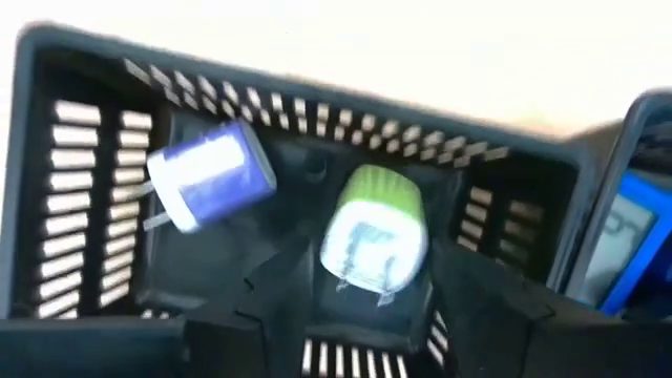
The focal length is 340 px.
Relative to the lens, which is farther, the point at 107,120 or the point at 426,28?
the point at 426,28

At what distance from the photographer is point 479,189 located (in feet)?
0.457

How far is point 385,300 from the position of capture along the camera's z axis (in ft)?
0.511

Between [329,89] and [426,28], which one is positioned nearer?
[329,89]

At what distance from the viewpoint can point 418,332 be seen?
158 mm

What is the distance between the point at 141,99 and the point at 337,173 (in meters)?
0.081

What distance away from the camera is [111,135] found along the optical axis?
0.118 meters

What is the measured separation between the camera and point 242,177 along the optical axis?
0.120 m

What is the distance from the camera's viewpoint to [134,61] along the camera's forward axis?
8.7 centimetres

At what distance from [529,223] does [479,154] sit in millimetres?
28

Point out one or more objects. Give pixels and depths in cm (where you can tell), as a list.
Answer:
- green-and-white block [373,236]
- blue block [629,236]: 15.8 cm
- lilac-blue block [204,180]: 11.9 cm

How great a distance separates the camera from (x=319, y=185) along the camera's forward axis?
0.146m

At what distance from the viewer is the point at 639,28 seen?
0.475ft

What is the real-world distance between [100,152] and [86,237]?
3.0cm

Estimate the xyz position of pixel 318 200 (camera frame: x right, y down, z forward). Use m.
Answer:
(-0.008, 0.004, 0.147)

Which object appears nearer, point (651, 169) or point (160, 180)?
point (160, 180)

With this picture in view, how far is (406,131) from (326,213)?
0.059 meters

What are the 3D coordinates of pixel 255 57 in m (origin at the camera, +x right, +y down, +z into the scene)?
(-0.033, -0.055, 0.138)
